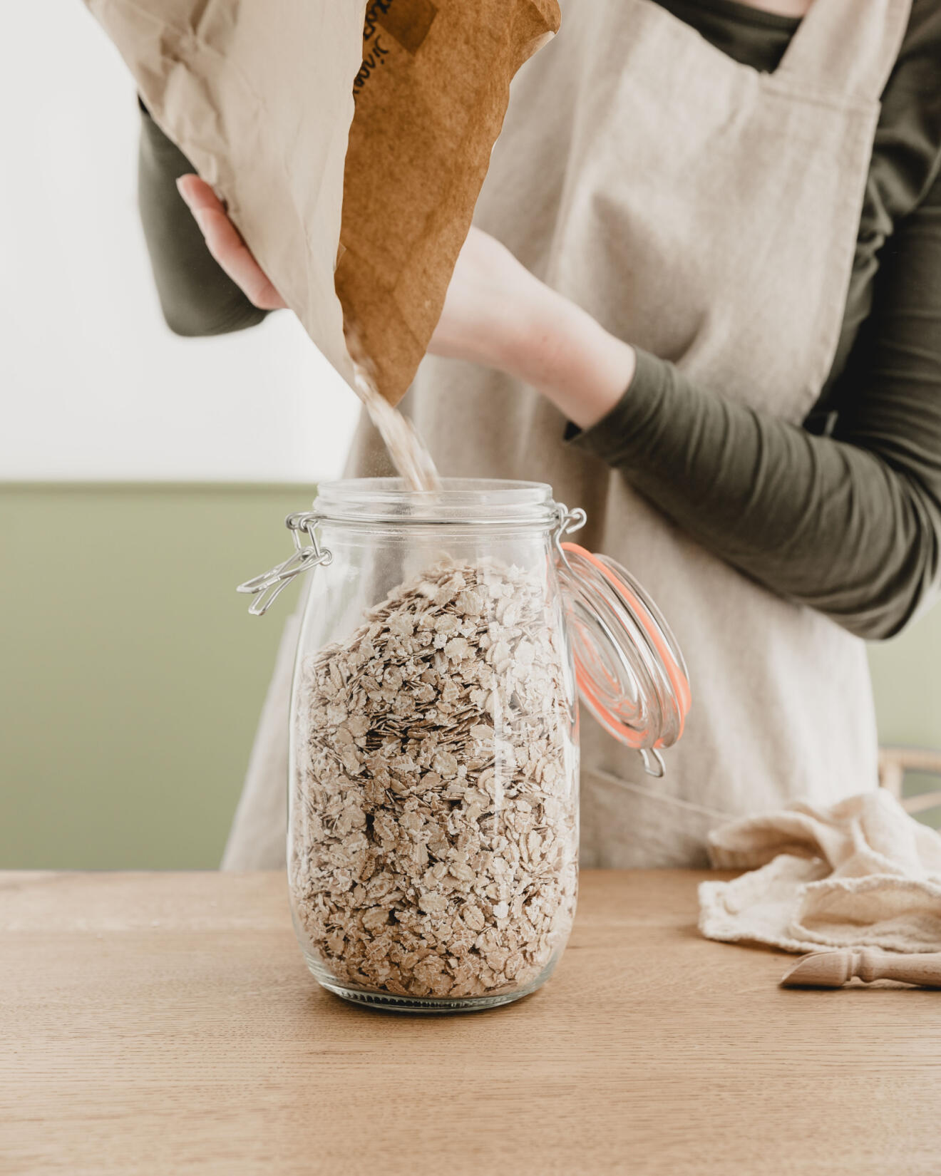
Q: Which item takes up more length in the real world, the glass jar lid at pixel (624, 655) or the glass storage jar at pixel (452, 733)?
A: the glass storage jar
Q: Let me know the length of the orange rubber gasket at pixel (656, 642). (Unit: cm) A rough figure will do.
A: 9cm
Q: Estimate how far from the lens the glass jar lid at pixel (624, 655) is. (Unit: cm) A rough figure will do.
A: 67cm
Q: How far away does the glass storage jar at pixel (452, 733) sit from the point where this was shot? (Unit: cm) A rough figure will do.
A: 61cm
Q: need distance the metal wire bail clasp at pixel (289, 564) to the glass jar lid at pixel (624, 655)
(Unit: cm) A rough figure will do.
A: 14cm
